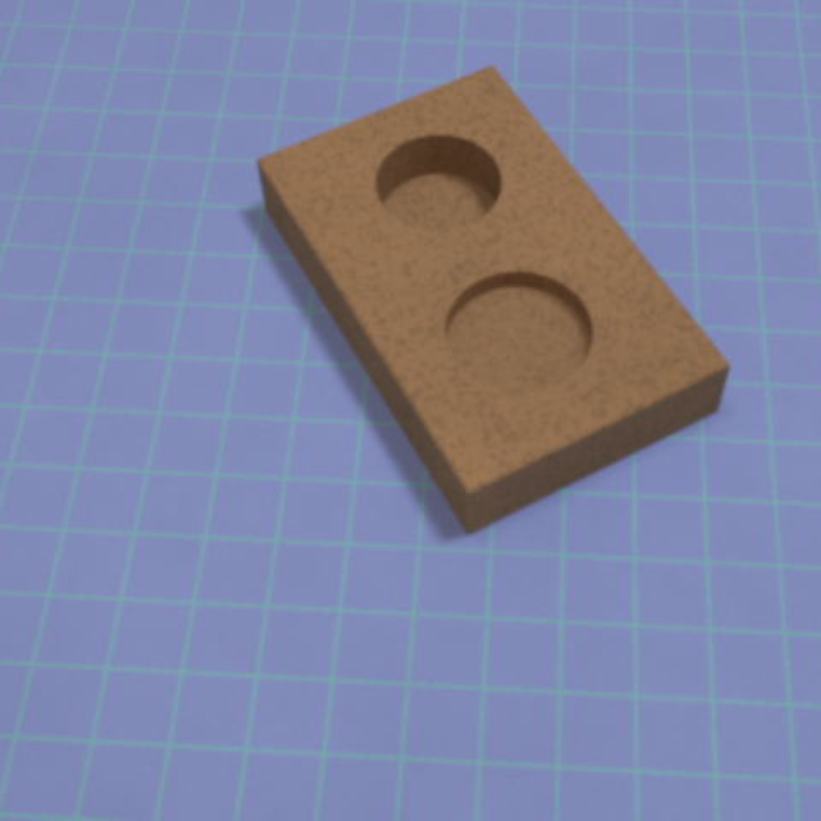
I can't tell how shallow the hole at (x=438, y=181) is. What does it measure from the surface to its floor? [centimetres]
1.2
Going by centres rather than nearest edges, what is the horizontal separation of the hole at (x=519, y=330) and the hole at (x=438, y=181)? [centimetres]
3.9
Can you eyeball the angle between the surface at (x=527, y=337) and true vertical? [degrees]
90
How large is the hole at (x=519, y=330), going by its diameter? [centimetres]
2.8
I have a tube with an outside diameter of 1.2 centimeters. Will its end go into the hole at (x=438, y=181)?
yes
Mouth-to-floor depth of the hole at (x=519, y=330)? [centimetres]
0.5
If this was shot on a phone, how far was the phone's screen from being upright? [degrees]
58
